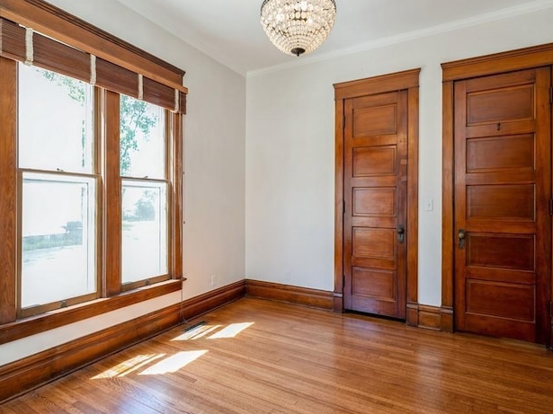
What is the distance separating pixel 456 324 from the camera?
324 centimetres

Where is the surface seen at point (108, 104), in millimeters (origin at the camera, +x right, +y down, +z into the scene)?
(-1421, -866, 2704)

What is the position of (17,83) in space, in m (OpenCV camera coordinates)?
(-1.76, -0.84, 2.18)

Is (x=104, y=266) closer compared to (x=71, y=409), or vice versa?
(x=71, y=409)

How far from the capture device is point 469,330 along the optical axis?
10.5 feet

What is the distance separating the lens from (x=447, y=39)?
10.8 ft

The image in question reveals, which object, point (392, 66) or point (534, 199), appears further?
point (392, 66)

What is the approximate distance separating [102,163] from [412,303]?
331cm

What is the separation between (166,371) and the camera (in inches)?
97.6

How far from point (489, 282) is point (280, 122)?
2980 mm

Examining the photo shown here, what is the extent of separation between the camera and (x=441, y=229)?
3306mm

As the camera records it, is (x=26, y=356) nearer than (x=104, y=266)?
Yes

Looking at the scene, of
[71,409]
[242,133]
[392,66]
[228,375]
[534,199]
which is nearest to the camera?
[71,409]

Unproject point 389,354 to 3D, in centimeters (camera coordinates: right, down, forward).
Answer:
(98, 128, 277)

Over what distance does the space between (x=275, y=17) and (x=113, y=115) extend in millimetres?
1601

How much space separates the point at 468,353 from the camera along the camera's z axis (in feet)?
9.14

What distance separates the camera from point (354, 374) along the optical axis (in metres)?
2.43

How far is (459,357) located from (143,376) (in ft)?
8.44

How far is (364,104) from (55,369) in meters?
3.80

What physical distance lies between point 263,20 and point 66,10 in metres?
1.52

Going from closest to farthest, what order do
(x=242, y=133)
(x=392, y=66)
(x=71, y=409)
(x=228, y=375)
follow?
(x=71, y=409)
(x=228, y=375)
(x=392, y=66)
(x=242, y=133)

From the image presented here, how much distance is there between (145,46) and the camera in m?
3.04

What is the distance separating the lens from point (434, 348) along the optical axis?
2.87 m
